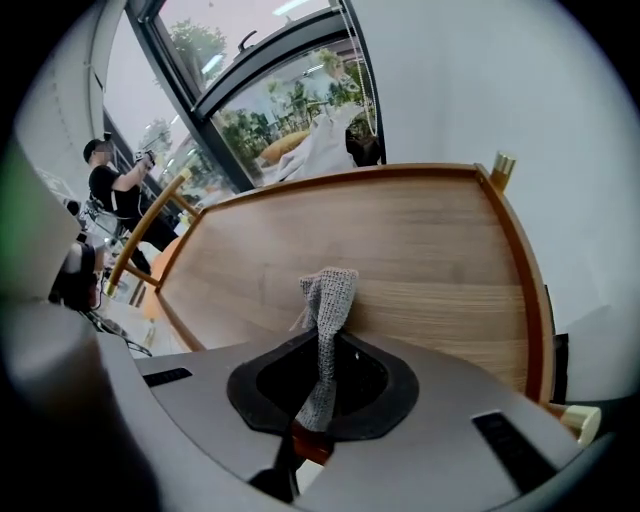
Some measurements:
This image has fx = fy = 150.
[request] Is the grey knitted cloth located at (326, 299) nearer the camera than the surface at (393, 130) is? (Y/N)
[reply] Y.
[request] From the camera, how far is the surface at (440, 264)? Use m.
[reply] ~0.106 m.
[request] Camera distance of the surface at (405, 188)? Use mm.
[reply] ~162 mm.
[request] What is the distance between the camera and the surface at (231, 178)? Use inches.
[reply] ~31.5 in.
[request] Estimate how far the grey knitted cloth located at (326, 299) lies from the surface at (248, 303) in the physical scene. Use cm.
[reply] ~10.6 cm.
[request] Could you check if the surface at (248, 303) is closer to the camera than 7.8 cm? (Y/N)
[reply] N.
